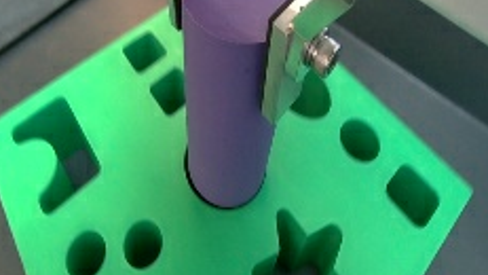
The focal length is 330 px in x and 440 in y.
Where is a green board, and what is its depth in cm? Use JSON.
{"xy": [129, 273], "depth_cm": 17.8}
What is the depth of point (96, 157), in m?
0.213
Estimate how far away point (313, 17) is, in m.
0.111
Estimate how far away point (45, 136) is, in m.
0.242
